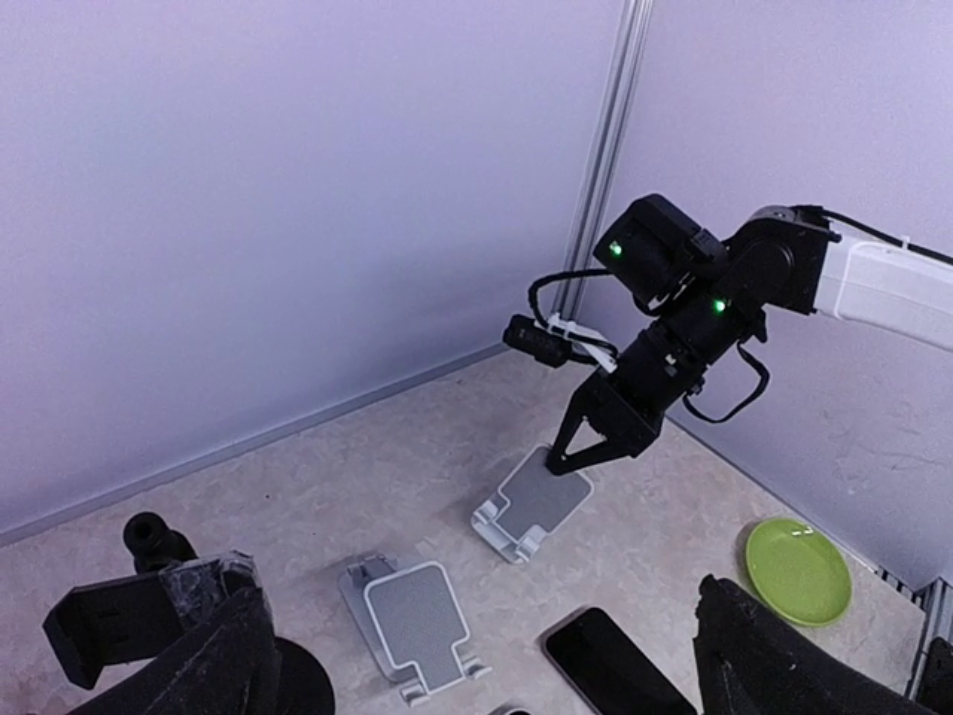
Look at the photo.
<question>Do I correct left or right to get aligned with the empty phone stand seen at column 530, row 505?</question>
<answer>right</answer>
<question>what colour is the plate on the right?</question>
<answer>the plate is green.</answer>
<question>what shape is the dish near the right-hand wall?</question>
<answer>it's round.</answer>
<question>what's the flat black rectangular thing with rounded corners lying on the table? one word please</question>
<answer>phone</answer>
